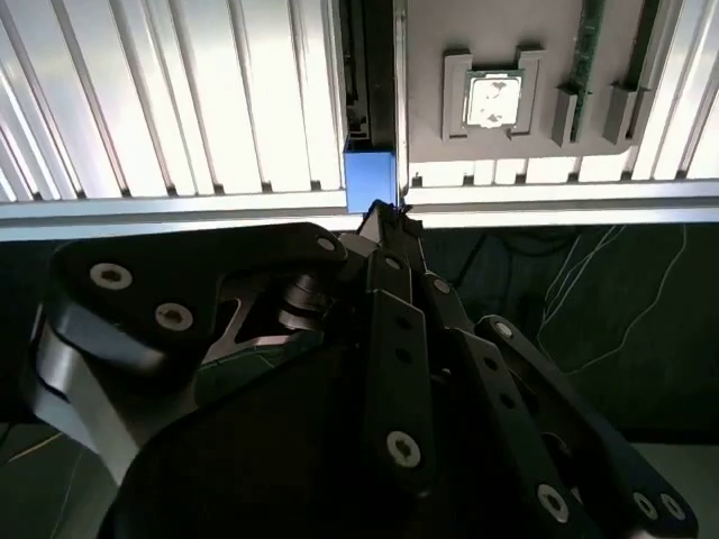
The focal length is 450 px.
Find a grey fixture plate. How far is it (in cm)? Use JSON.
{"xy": [427, 67], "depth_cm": 29.3}
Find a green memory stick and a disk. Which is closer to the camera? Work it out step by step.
Green memory stick: at (586, 57), depth ≈ 26.8 cm
Disk: at (370, 181), depth ≈ 18.0 cm
Comparison: 18.0 < 26.8
Closer to the camera: disk
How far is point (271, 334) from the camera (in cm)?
10.8
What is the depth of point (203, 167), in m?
0.347
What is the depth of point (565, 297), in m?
1.366
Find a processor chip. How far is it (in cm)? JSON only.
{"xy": [493, 100], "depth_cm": 29.1}
